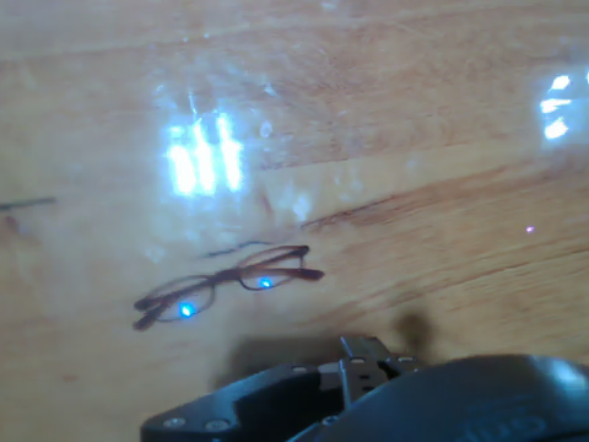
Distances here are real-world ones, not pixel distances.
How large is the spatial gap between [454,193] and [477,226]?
1.13 inches

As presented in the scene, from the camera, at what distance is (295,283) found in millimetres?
390

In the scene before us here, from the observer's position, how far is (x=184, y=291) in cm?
38.3

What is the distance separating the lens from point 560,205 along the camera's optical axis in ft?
1.336

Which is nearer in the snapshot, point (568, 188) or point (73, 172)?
point (73, 172)

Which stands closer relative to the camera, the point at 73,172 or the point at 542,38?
the point at 73,172

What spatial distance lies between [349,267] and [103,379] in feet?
0.614

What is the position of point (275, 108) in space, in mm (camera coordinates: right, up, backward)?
(-14, 80, -393)

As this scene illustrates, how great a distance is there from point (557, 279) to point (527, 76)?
146 millimetres

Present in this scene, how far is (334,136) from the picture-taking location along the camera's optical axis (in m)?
0.395

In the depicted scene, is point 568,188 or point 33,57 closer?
point 33,57

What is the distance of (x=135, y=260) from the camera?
0.381 metres

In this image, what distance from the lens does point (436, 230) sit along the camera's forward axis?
0.399 m

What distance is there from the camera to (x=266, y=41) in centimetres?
39.4

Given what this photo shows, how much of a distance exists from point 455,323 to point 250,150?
18.9 cm

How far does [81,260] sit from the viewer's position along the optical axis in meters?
0.378

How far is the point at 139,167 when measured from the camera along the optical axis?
383 millimetres

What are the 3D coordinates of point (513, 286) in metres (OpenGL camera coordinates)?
(0.155, -0.047, -0.403)

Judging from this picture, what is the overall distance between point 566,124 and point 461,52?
9.1 cm

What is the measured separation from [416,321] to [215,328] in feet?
0.465

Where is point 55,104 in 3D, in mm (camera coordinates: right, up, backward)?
(-166, 81, -380)
